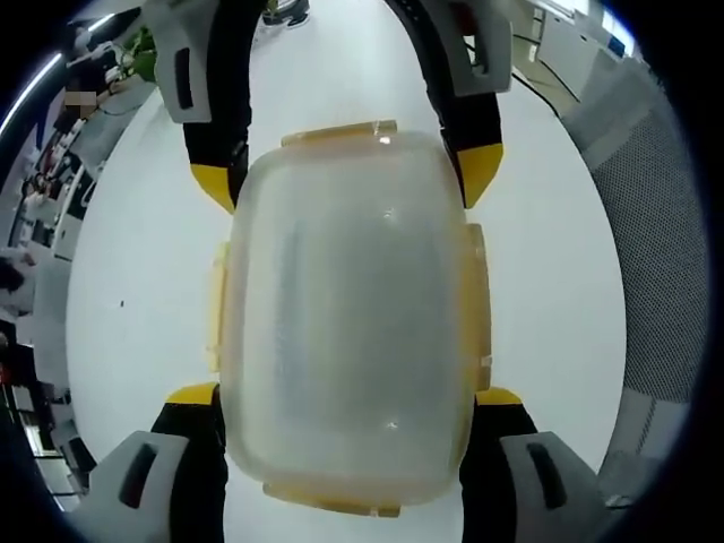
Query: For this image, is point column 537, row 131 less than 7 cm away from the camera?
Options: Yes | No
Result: No
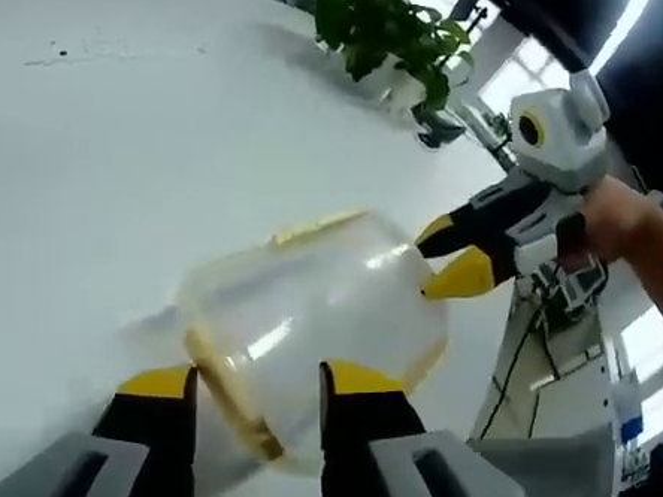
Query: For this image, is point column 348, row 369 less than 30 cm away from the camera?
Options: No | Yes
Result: Yes
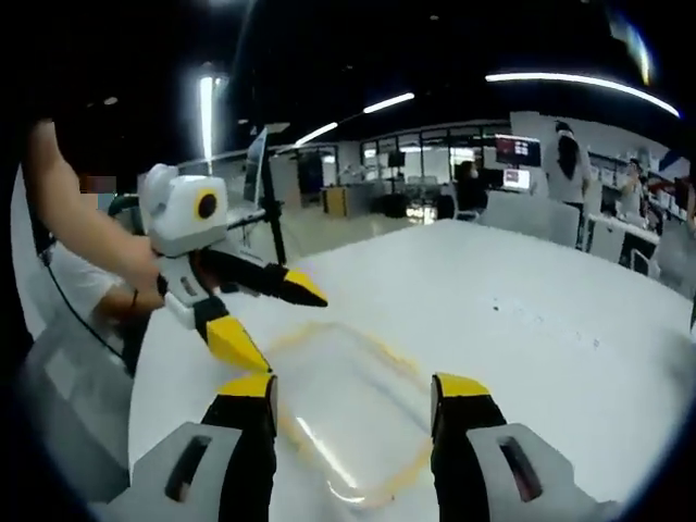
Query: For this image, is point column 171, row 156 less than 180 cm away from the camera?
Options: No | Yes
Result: No
